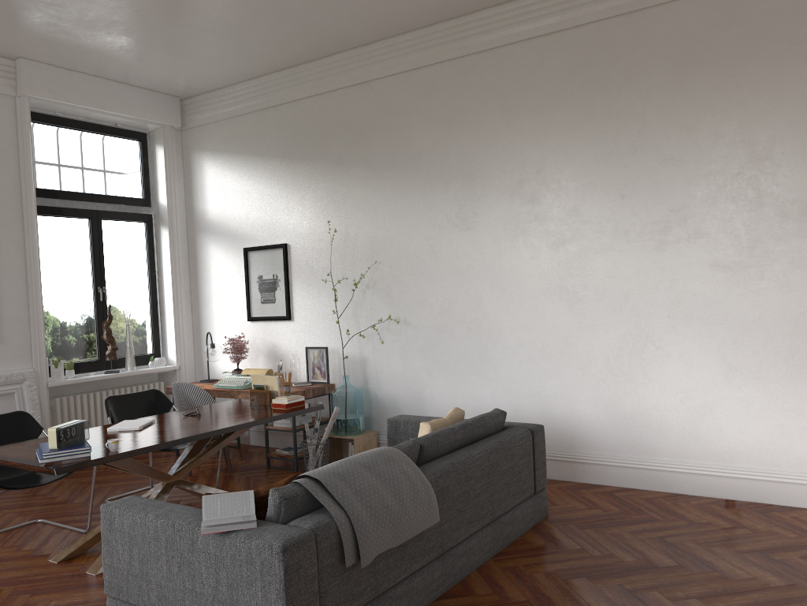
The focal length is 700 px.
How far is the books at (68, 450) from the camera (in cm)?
412.0
